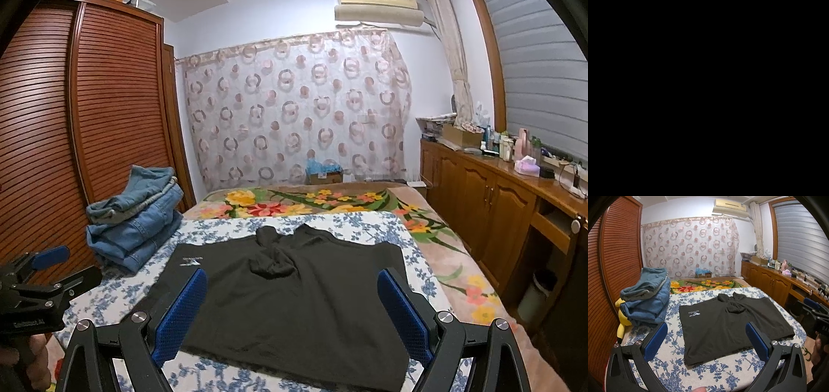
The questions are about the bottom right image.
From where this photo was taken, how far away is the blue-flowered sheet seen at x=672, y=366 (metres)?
0.17 metres
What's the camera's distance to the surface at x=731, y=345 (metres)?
0.23 metres
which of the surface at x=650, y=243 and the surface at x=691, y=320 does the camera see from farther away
the surface at x=650, y=243
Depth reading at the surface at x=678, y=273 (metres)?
2.10 metres
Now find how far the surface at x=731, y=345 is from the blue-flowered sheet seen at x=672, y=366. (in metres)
0.17 metres
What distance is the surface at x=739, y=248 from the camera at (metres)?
2.00 metres
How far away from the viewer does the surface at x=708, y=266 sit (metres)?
2.14 metres
